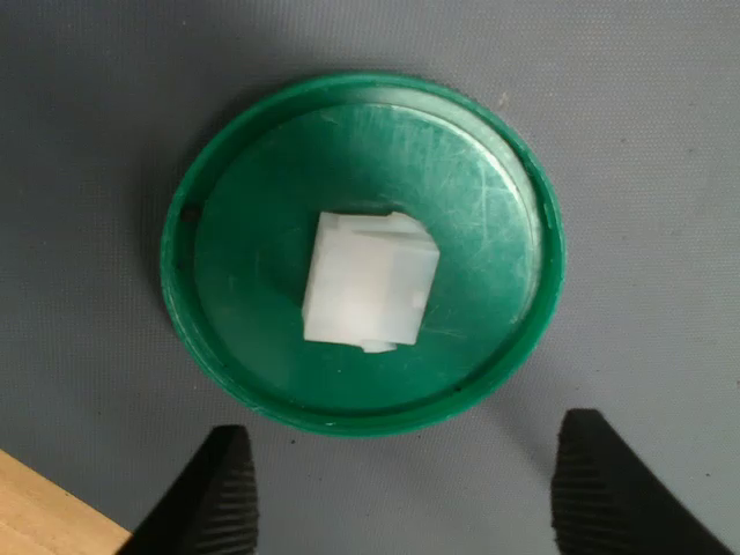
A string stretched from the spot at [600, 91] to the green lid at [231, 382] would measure 4 inches.
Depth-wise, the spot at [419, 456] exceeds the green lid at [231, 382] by 1 inch.
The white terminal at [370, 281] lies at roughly 6 inches from the camera.
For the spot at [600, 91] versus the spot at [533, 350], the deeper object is the spot at [533, 350].
